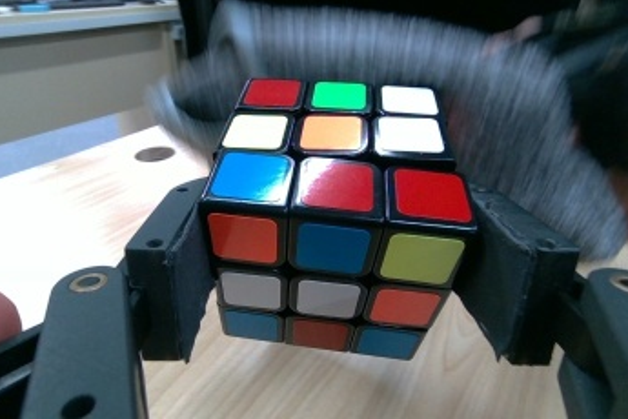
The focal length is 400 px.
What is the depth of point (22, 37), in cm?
134.8
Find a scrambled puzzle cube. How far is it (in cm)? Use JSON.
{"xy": [337, 219], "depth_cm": 8.4}
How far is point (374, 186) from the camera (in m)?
0.089
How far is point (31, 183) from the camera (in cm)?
42.0
